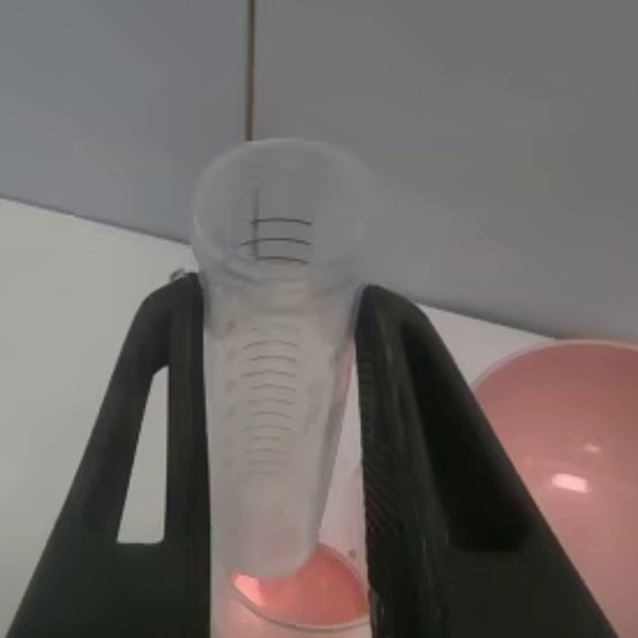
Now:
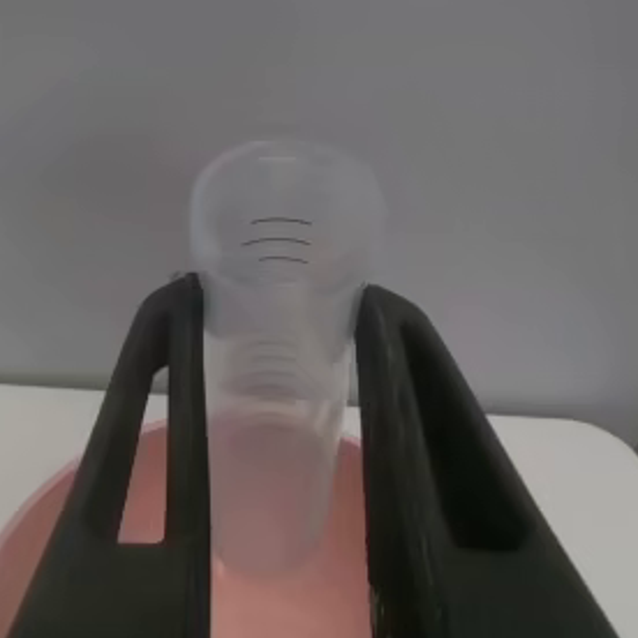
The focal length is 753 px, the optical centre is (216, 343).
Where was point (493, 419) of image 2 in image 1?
out of view
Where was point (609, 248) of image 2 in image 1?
out of view
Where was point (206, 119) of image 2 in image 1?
out of view
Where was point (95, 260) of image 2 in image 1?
[516, 225]
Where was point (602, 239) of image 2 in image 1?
out of view
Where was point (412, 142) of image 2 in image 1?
out of view
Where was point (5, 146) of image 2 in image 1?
[493, 139]
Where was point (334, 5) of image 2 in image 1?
out of view
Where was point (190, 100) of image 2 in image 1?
out of view
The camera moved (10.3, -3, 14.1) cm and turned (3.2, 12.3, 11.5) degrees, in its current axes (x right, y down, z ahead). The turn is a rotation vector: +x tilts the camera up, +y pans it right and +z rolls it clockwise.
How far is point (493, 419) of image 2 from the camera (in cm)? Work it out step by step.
Same point in image 1: out of view, so can't triangulate
Depth by eye ≈ 33.6 cm
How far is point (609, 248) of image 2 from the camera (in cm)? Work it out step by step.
Same point in image 1: out of view, so can't triangulate
Depth by eye ≈ 27.0 cm
